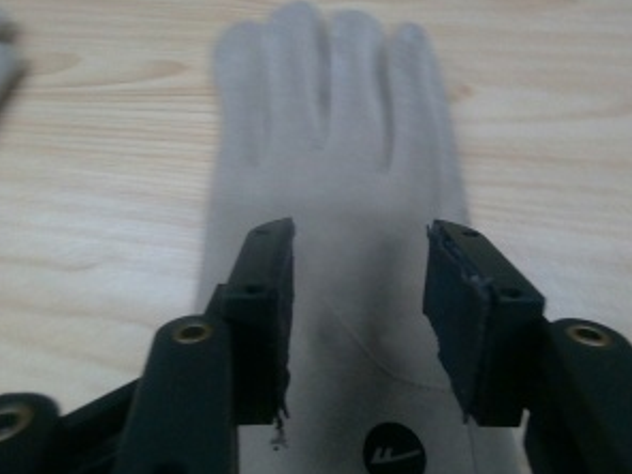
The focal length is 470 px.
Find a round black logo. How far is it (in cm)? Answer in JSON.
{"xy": [393, 447], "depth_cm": 9.8}
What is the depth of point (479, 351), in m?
0.075
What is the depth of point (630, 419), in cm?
5.3
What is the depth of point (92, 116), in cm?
18.4
